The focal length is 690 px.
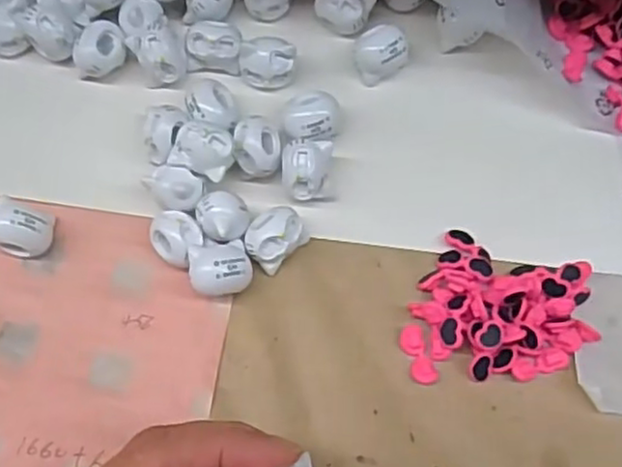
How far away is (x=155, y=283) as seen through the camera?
0.292m

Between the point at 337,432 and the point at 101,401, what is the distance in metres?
0.093

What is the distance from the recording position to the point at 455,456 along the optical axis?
10.60 inches

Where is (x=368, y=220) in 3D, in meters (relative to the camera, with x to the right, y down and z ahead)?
(0.025, -0.006, 0.310)

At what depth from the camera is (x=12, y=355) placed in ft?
0.906

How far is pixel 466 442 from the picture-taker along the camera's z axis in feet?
0.894

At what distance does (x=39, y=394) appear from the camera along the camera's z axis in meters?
0.269

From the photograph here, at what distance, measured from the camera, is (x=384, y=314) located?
29.1 centimetres

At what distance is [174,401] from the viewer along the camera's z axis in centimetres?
27.1

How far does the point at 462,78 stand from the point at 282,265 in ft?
0.402

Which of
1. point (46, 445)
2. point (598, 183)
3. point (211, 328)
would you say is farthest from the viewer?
point (598, 183)

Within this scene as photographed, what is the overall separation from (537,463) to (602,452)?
2.5cm

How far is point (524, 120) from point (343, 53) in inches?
3.53

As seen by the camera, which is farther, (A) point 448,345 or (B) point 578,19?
(B) point 578,19

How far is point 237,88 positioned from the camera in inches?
12.48

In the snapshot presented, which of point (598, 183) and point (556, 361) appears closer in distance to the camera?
point (556, 361)

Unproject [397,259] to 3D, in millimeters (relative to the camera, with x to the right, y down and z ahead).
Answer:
(37, 11, 305)

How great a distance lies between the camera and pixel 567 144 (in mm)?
320

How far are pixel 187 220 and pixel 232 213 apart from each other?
0.019 m

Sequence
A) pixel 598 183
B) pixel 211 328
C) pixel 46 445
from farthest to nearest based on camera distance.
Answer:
pixel 598 183, pixel 211 328, pixel 46 445

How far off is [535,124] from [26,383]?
0.811ft

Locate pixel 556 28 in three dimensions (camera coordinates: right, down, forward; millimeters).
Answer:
(118, -98, 341)

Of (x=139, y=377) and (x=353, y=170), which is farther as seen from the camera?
(x=353, y=170)
